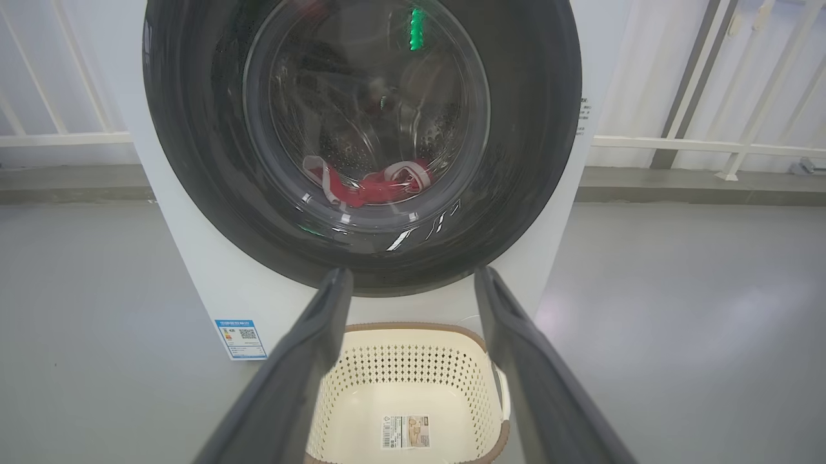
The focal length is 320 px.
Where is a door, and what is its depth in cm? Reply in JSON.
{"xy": [193, 162], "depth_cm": 37.2}
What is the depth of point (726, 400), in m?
0.60
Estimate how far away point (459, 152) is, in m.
0.45
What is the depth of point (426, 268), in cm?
46.8
